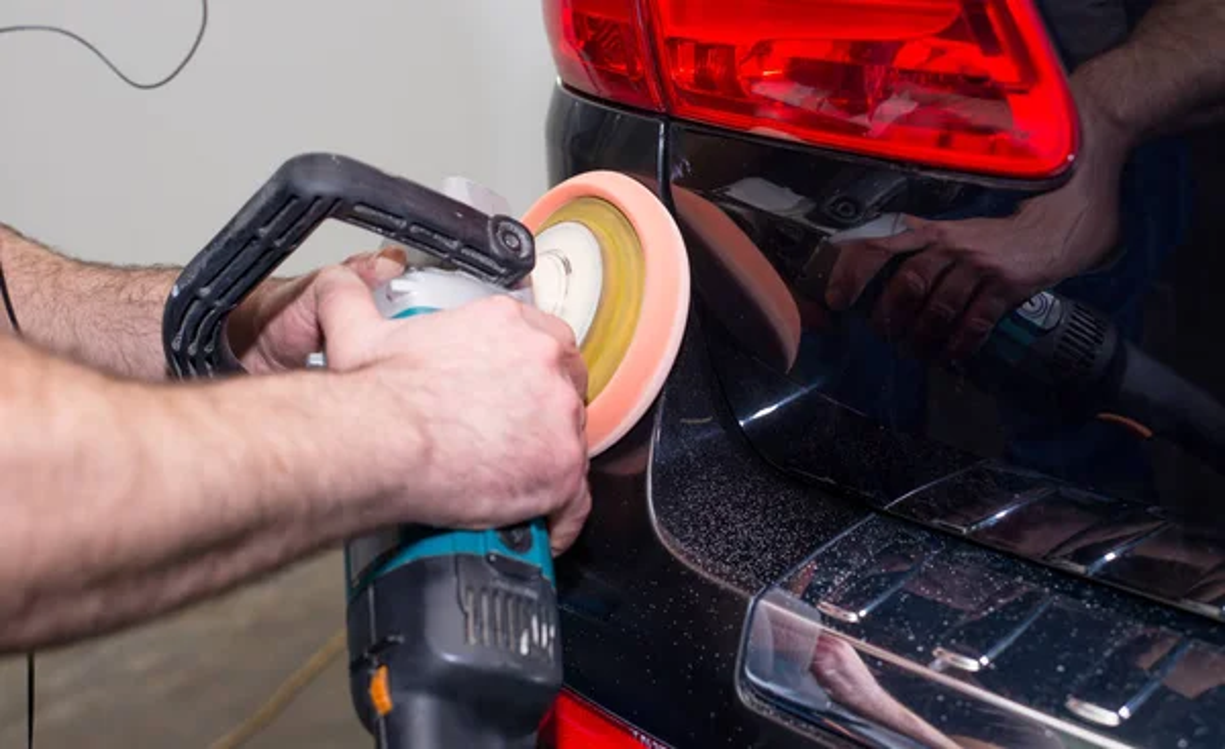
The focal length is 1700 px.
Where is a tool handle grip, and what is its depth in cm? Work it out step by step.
Location: (297, 223)
Edge pixels: (174, 288), (513, 219)
Size in the image = sqrt((513 - 174)^2 + (288 - 219)^2) = 346 px
True size ≈ 19.0 cm
Distance from the camera = focal length * true size / size in the image = 1700 * 19.0 / 346 = 93.4 cm
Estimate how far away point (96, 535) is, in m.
0.79
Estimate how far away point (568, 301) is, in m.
1.03
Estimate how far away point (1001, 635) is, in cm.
86.6
